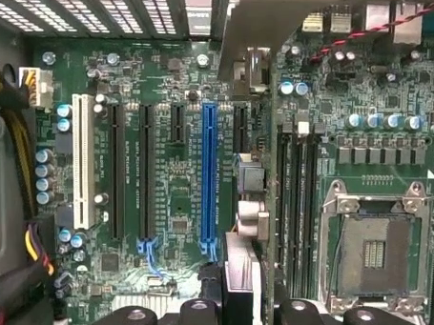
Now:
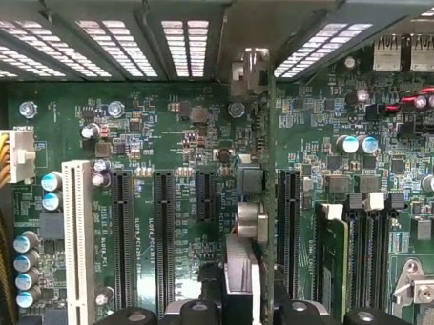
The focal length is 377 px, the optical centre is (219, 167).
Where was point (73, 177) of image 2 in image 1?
[80, 106]
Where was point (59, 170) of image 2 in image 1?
[70, 101]
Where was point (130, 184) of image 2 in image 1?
[121, 112]
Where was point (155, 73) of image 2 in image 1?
[140, 30]
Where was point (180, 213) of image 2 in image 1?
[159, 138]
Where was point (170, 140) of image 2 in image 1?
[152, 83]
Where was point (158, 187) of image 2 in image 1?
[142, 115]
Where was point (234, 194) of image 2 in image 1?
[200, 125]
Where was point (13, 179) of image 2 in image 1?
[38, 103]
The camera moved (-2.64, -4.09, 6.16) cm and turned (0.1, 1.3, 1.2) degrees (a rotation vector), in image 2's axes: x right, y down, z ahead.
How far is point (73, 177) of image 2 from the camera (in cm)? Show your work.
In image 1: (80, 106)
Lens distortion: small
Without the rotation = (80, 106) rotated by (-0.1, -1.3, -1.2) degrees = (69, 109)
Parallax in y = 109 − 177 = -68 px
Pixels from centre = 109 − 167 = -58 px
Depth = (focal length × move down − pixels from centre × move ahead) / parallax = (377 × (-4.09) − (-58) × 6.16) / (-68) = (-1541.93 − (-357.28)) / (-68) = -1184.65 / (-68) = 17.4 cm
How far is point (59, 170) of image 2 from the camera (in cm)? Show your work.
In image 1: (70, 101)
Lens distortion: small
Without the rotation = (70, 101) rotated by (-0.1, -1.3, -1.2) degrees = (59, 104)
Parallax in y = 104 − 170 = -66 px
Pixels from centre = 104 − 167 = -63 px
Depth = (focal length × move down − pixels from centre × move ahead) / parallax = (377 × (-4.09) − (-63) × 6.16) / (-66) = (-1541.93 − (-388.08)) / (-66) = -1153.85 / (-66) = 17.5 cm
